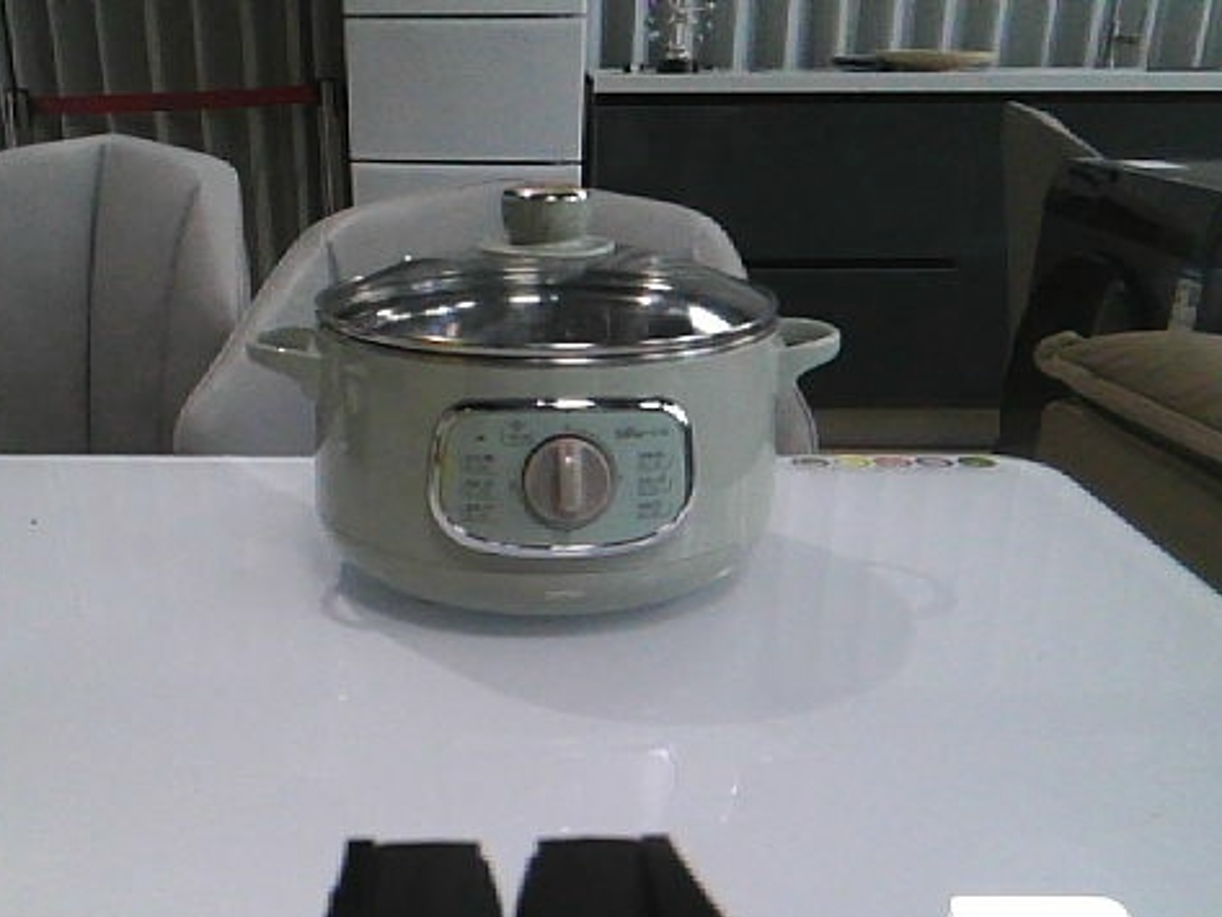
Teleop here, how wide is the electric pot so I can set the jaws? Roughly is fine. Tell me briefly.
260 millimetres, roughly.
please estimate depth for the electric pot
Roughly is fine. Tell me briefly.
Depth: 560 millimetres.
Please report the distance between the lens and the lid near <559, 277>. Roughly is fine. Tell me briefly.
Looks like 636 millimetres.
